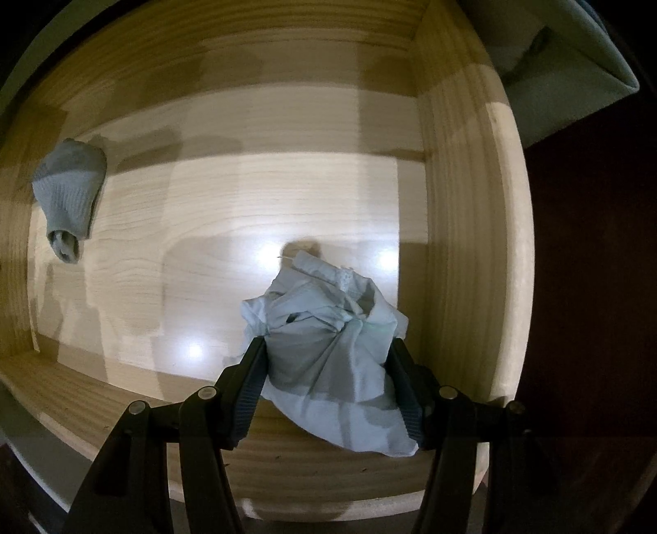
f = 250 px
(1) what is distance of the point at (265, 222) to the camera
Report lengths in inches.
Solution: 6.3 in
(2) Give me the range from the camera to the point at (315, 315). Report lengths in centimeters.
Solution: 9.4 cm
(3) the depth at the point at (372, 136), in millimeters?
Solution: 160 mm
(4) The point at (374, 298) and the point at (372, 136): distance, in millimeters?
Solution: 126 mm
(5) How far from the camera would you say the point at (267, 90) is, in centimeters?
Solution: 15.4 cm
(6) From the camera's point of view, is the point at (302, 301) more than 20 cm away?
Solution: nope
